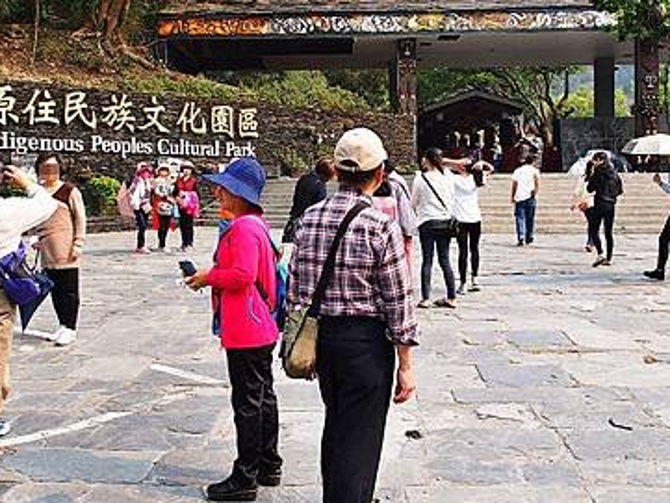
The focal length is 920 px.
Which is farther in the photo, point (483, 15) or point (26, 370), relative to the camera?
point (483, 15)

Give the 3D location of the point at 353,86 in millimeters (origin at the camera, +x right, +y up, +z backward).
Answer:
(757, 6776, -37399)

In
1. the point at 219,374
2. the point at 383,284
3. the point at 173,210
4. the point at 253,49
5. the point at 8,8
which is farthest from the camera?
the point at 253,49

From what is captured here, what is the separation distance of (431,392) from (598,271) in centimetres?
611

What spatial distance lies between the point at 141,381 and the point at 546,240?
10957mm

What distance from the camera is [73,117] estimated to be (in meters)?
18.0

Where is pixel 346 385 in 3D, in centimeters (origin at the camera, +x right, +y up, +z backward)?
(4, -44, -306)

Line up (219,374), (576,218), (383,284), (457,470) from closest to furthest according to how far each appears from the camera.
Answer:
(383,284) → (457,470) → (219,374) → (576,218)

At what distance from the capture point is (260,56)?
28658 millimetres

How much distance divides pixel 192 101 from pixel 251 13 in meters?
5.32

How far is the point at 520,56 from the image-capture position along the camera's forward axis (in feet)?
96.0

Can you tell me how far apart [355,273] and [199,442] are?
1.79m

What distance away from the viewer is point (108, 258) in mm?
12704

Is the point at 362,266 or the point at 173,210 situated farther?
the point at 173,210

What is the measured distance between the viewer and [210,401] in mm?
5195

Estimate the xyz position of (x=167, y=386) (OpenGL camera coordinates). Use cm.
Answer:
(-100, -81, -555)

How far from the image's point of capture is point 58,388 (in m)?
5.50

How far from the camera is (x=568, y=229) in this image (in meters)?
17.3

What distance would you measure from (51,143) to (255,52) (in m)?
11.5

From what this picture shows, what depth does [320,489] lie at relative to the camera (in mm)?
3810

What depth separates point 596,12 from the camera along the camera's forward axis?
23646 millimetres

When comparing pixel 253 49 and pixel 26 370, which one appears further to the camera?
pixel 253 49

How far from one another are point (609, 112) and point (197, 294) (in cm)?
2313
